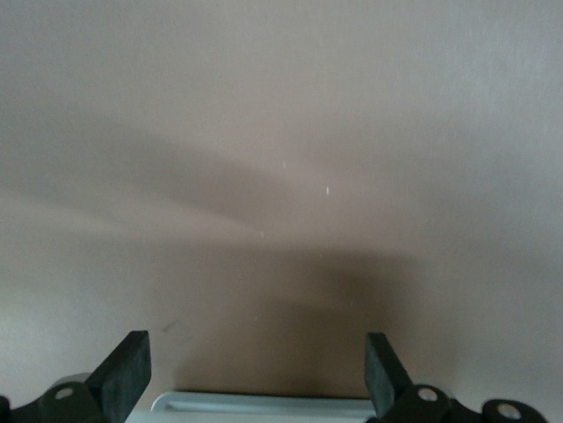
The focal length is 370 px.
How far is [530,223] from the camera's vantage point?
26.4 centimetres

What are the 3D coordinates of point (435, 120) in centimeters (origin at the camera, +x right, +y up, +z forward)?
(9.9, 5.8, 23.4)

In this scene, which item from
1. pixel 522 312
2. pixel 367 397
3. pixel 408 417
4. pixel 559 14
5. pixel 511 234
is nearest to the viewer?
pixel 408 417

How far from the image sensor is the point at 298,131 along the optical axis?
0.240 metres

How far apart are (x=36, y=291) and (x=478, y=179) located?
357mm

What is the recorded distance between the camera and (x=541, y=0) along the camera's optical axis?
0.670ft

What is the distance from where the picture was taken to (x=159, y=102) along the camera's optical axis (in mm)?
234

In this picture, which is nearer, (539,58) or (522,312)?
(539,58)

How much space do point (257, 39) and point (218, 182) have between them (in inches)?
3.79

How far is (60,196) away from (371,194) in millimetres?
225

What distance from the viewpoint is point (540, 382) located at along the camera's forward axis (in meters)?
0.333

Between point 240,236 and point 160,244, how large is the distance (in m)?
0.062

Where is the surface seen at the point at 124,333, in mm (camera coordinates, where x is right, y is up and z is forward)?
(-140, -109, 322)

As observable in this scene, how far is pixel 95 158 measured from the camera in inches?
9.90

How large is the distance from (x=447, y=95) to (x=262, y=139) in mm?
119

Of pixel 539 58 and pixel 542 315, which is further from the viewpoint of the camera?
pixel 542 315

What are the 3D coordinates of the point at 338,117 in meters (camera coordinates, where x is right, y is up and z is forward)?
(0.036, 0.060, 0.235)

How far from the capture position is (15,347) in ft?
1.094

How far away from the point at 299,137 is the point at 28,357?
1.069 feet

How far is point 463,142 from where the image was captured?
0.239 m

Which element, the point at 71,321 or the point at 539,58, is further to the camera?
the point at 71,321

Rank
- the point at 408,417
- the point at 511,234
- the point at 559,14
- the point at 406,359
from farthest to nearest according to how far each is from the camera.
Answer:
the point at 406,359, the point at 511,234, the point at 559,14, the point at 408,417

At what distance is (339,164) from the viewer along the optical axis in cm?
24.9
